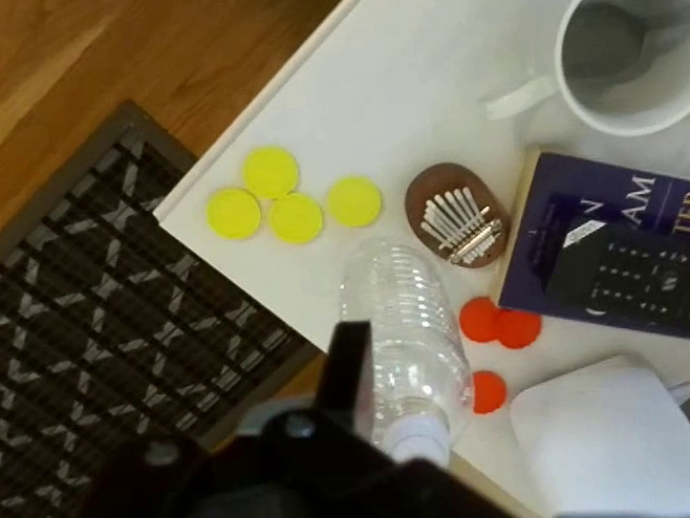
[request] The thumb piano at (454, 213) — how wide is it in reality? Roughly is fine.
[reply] 7 centimeters
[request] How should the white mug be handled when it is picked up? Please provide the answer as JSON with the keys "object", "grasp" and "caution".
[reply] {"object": "white mug", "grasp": "hold it securely by the handle or the rim", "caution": "keep it upright and avoid knocking it against hard surfaces"}
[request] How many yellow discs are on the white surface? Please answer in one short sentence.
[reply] There are four yellow discs on the white surface.
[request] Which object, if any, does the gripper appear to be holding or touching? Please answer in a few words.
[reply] A clear plastic bottle
